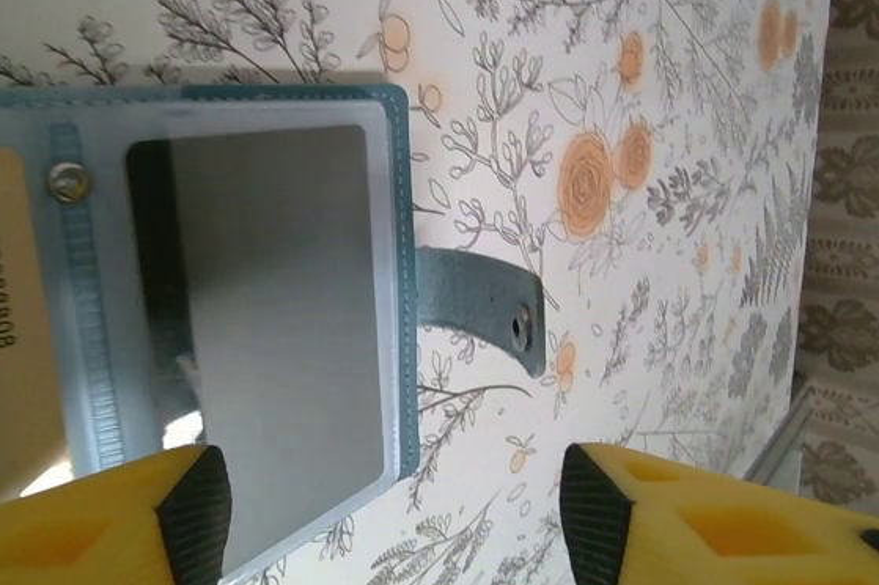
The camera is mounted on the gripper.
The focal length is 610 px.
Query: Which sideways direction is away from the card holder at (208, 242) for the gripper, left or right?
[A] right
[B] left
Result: [A] right
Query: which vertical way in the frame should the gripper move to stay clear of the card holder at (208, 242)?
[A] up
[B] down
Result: [B] down
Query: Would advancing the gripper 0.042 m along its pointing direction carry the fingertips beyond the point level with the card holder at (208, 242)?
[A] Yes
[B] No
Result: [A] Yes
